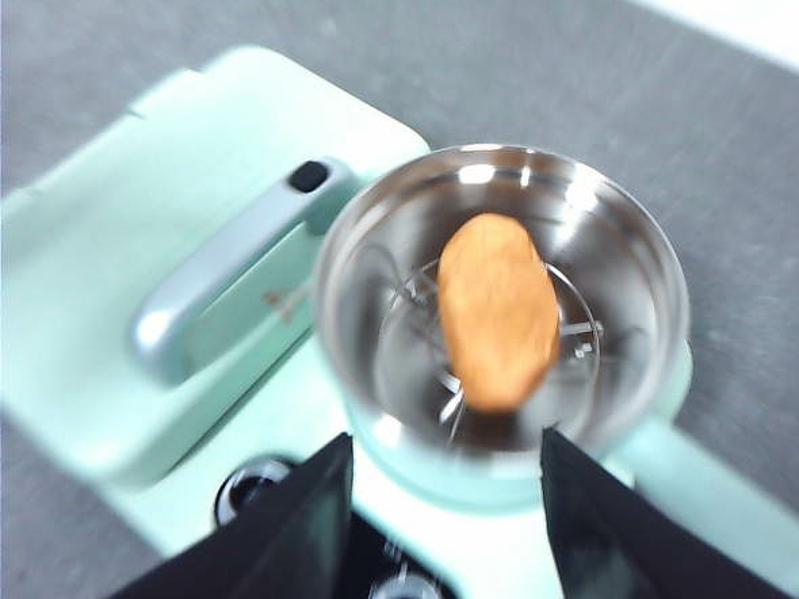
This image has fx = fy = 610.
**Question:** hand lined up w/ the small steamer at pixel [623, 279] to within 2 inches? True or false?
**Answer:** False

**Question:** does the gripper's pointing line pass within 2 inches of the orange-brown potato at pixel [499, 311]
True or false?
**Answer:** True

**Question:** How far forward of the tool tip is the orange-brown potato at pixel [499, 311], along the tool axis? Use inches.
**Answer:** 5.0

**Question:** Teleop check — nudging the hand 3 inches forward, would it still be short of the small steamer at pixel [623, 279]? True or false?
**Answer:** True

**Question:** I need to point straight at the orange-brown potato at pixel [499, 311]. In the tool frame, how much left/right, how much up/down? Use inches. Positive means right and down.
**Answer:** [0.9, 0.8]

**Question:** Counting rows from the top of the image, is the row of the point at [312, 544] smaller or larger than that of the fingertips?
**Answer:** Larger

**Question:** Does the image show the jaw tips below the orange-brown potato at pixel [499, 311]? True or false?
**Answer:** True

